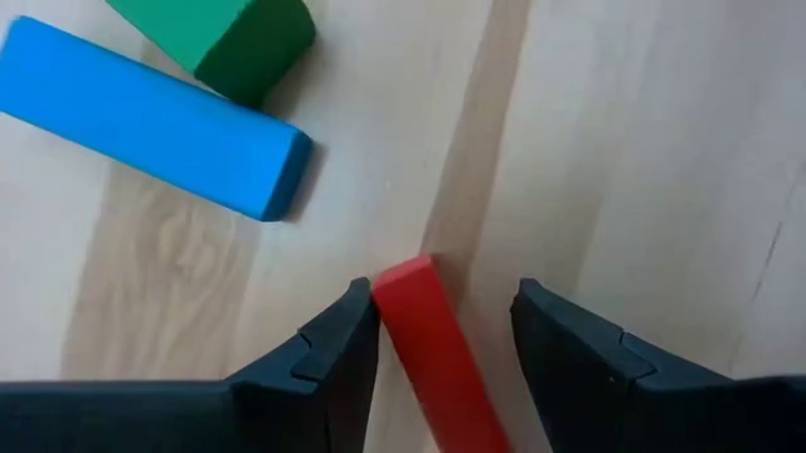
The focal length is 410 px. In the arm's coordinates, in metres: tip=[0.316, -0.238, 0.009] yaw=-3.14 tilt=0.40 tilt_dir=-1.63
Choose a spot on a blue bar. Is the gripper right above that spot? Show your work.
Blue bar: at (153, 115)
Where the gripper would land: (444, 301)
Gap right in the image ≈ -0.070 m
Gap up in the image ≈ 0.045 m
Image right, in the arm's axes = (cos(yaw), sin(yaw)) = (cos(-3.14), sin(-3.14)) = (-1.000, -0.002)
Image up, in the arm's axes = (-sin(yaw), cos(yaw)) = (0.002, -1.000)
Move = gap right × image right + gap up × image up = -0.070 × (-1.000, -0.002) + 0.045 × (0.002, -1.000) = (0.070, -0.045) m
New position = tip + move = (0.316, -0.238) + (0.070, -0.045) = (0.386, -0.283) m
Length of the move = √(0.070² + (-0.045)²) = 0.083 m
Lined up (within 0.02 m)? 0.083 ≥ 0.02, so no
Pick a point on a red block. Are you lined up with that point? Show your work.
Red block: at (435, 352)
Where the gripper would land: (444, 301)
Gap right in the image ≈ -0.004 m
Gap up in the image ≈ -0.010 m
Image right, in the arm's axes = (cos(yaw), sin(yaw)) = (cos(-3.14), sin(-3.14)) = (-1.000, -0.002)
Image up, in the arm's axes = (-sin(yaw), cos(yaw)) = (0.002, -1.000)
Move = gap right × image right + gap up × image up = -0.004 × (-1.000, -0.002) + (-0.010) × (0.002, -1.000) = (0.004, 0.010) m
New position = tip + move = (0.316, -0.238) + (0.004, 0.010) = (0.320, -0.228) m
Length of the move = √(0.004² + 0.010²) = 0.011 m
Lined up (within 0.02 m)? 0.011 < 0.02, so yes
